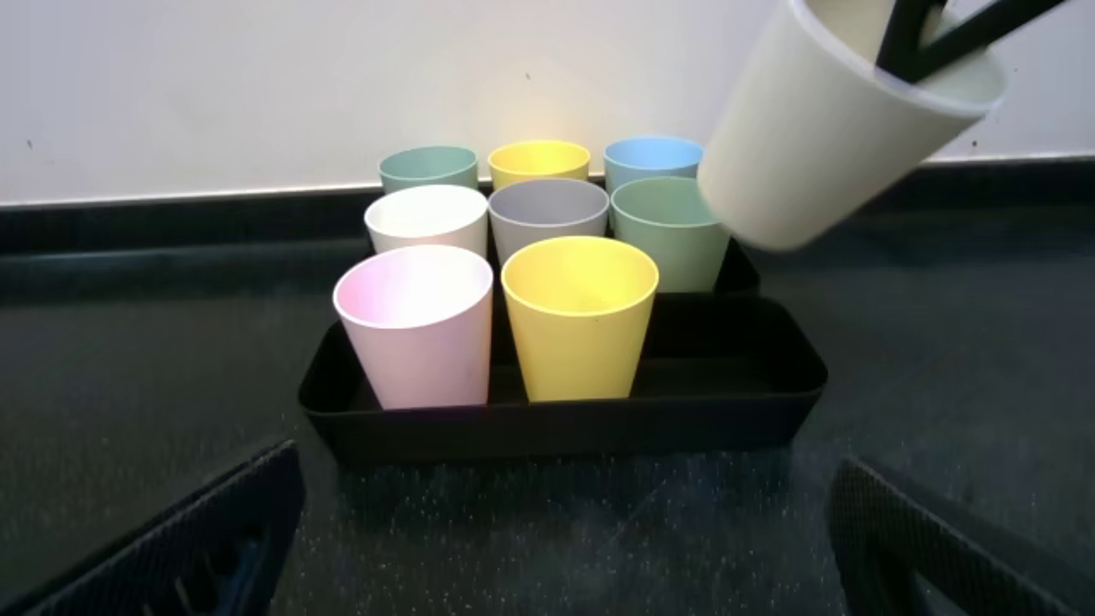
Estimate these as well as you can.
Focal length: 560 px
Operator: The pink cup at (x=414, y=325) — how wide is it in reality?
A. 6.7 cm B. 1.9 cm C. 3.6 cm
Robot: A
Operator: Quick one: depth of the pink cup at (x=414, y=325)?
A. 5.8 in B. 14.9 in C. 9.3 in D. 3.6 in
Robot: C
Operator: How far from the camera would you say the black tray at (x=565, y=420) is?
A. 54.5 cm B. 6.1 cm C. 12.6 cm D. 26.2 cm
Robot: D
